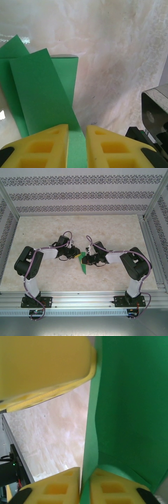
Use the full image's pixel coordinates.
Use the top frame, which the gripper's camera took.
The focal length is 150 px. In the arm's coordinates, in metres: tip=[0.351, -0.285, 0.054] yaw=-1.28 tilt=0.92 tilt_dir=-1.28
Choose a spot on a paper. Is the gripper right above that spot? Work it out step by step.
Paper: at (40, 89)
Going straight down, the gripper lands at: (77, 131)
Error right in the image ≈ -0.008 m
Error up in the image ≈ 0.026 m
Image right, in the arm's axes = (cos(yaw), sin(yaw)) = (cos(-1.28), sin(-1.28)) = (0.287, -0.958)
Image up, in the arm's axes = (-sin(yaw), cos(yaw)) = (0.958, 0.287)
Move = error right × image right + error up × image up = -0.008 × (0.287, -0.958) + 0.026 × (0.958, 0.287) = (0.023, 0.015) m
New position = tip + move = (0.351, -0.285) + (0.023, 0.015) = (0.374, -0.270) m
Length of the move = √(0.023² + 0.015²) = 0.027 m
Lined up (within 0.02 m)? 0.027 ≥ 0.02, so no
